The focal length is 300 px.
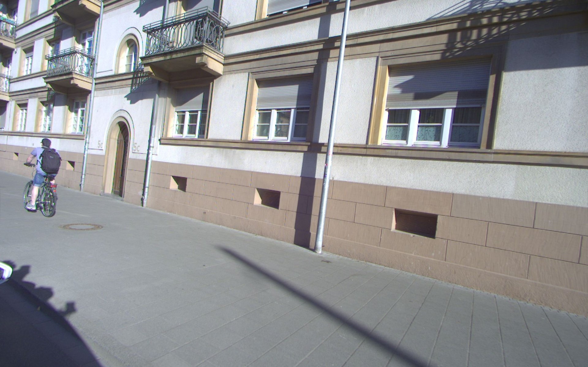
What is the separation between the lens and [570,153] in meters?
4.66

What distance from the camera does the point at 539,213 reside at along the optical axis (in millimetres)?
4852

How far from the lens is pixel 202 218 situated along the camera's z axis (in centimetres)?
898

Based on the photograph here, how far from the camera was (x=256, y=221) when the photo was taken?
789cm

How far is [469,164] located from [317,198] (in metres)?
3.10

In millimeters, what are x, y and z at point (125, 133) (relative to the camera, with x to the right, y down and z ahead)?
(-6829, -2258, 12125)

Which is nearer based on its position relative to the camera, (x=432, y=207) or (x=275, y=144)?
(x=432, y=207)

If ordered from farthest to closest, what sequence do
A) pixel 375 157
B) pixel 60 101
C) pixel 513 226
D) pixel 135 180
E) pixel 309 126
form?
pixel 60 101 > pixel 135 180 > pixel 309 126 > pixel 375 157 > pixel 513 226

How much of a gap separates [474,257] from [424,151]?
2032 millimetres

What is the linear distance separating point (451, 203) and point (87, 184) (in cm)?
1381

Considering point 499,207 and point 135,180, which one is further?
point 135,180

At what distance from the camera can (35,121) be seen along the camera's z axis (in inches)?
646

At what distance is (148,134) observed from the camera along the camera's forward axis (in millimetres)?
10682

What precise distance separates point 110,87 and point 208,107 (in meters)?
6.06

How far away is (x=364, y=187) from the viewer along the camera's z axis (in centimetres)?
640

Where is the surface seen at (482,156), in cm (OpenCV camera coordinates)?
(326, -60, 527)

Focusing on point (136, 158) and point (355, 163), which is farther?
point (136, 158)

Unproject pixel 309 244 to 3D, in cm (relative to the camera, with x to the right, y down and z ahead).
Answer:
(33, 119, 702)

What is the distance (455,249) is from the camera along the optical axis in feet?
17.9

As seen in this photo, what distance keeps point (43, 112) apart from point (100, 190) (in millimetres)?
8198

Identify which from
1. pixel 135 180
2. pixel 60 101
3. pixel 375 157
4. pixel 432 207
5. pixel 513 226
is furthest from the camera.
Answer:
pixel 60 101

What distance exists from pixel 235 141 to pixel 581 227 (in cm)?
731

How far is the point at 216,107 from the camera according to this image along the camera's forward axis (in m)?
8.97
